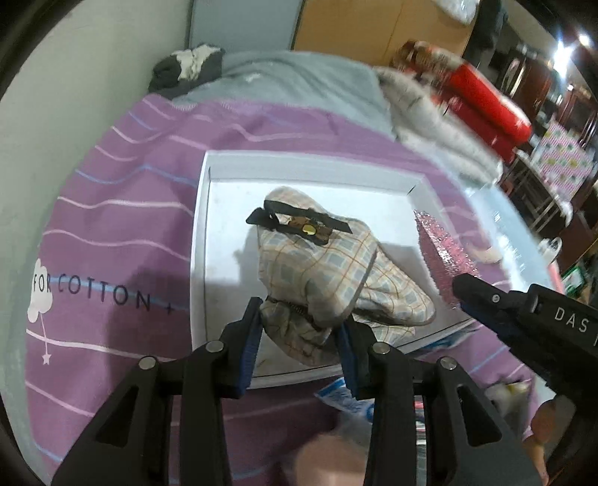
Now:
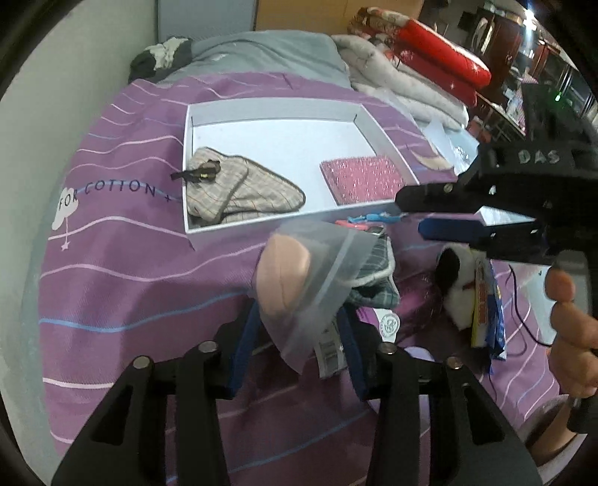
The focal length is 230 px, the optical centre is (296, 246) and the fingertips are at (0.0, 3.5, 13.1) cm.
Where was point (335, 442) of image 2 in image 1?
out of view
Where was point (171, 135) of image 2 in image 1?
[177, 203]
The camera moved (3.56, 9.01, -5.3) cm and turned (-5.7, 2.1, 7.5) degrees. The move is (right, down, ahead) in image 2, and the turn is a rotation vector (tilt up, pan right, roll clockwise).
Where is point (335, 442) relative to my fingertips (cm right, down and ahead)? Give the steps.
Match in image 1: out of view, so can't triangulate
Depth by eye ≈ 11.4 cm
Right of the camera ≈ 2.7 cm
Down from the camera ≈ 13.5 cm
From the fingertips = (right, down, depth) − fingertips = (2.7, 13.5, 11.4) − (0.0, 3.5, 13.1) = (2.7, 10.0, -1.7) cm
Between the fingers? no
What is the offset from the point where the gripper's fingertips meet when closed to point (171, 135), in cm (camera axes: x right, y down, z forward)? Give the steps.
Match in image 1: (177, 203)
Lens distortion: too large to triangulate
Depth by eye ≈ 22.8 cm
Right of the camera ≈ -15.4 cm
Down from the camera ≈ -13.6 cm
From the fingertips = (right, down, depth) − fingertips = (-15.4, -13.6, 22.8) − (0.0, 3.5, 13.1) = (-15.4, -17.1, 9.7) cm
Between the fingers? no
